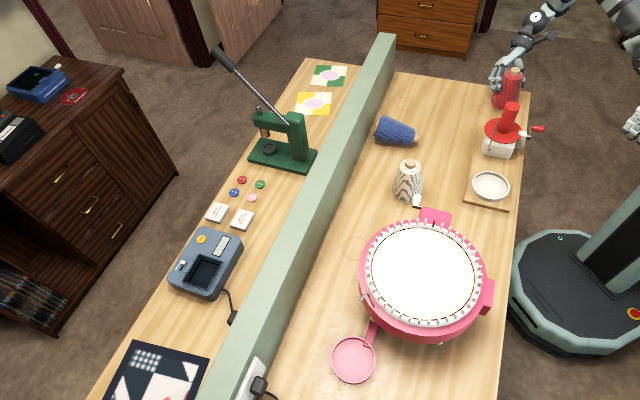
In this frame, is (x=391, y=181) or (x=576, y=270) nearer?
(x=391, y=181)

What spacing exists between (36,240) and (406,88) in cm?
194.6

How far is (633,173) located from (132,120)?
2.706 m

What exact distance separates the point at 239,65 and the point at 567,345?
9.066 feet

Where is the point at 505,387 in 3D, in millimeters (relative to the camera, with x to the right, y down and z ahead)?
(761, 769, 1587)

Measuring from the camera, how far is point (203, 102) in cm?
283.0

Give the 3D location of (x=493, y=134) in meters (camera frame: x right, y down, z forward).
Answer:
(0.445, -0.168, 0.993)

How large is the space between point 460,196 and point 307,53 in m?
2.374

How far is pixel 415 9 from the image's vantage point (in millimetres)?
2668

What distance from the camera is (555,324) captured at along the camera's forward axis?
1.480m

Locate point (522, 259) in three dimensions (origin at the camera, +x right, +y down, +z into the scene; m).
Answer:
(0.861, 0.253, 1.646)

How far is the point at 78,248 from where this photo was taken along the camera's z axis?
1.828m

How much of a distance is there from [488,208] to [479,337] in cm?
34.8

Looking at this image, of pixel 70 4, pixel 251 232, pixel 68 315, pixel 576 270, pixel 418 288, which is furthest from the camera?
pixel 70 4

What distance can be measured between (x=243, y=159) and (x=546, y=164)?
1.857m

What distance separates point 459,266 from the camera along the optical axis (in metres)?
0.775

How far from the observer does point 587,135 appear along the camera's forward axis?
7.667 feet

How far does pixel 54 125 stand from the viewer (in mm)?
1594

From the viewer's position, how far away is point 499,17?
123.81 inches

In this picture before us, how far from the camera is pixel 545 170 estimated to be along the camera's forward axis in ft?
7.255

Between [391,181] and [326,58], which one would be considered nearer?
[391,181]

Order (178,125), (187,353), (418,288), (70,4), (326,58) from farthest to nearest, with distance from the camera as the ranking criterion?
(70,4) → (326,58) → (178,125) → (187,353) → (418,288)

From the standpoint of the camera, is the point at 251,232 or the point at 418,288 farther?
the point at 251,232
